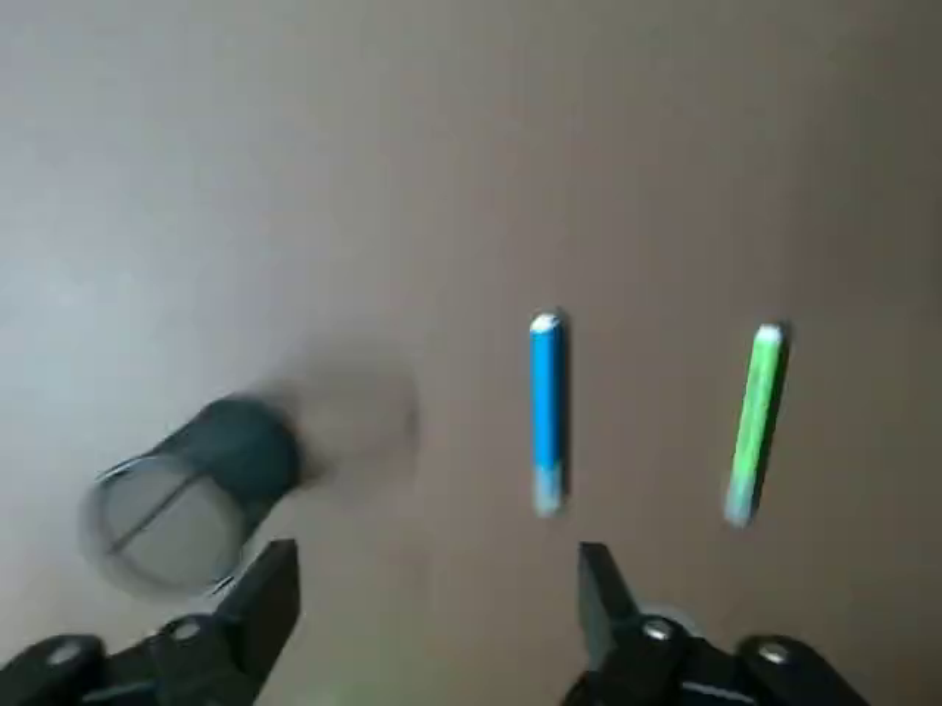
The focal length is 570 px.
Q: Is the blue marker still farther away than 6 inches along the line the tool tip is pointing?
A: Yes
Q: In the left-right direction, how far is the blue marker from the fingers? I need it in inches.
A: Right by 2.2 inches
